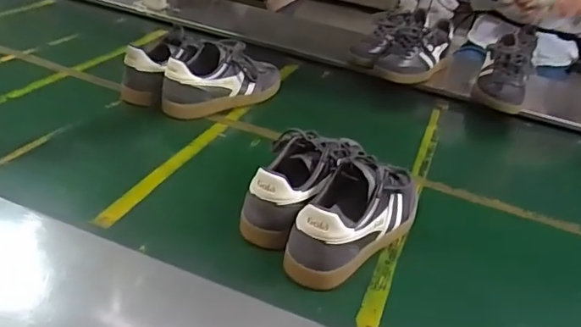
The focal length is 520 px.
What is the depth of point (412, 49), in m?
1.179
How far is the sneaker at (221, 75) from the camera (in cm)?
99.8
